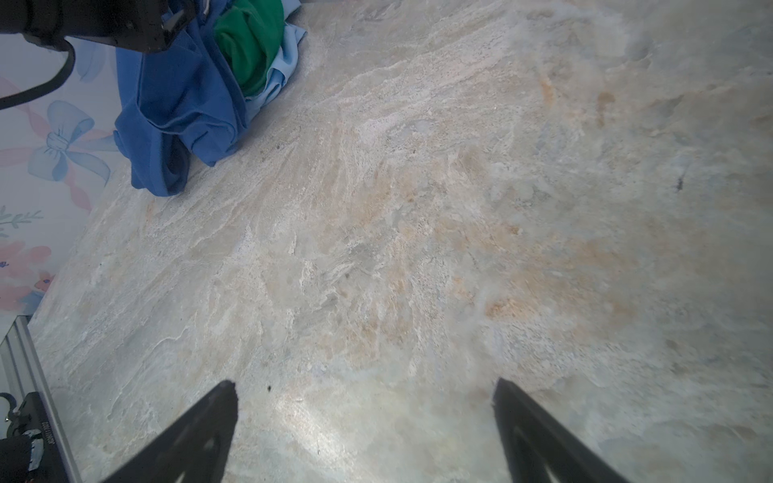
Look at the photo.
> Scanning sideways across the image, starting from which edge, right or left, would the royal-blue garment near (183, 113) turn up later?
right
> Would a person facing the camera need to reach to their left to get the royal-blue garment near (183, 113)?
no
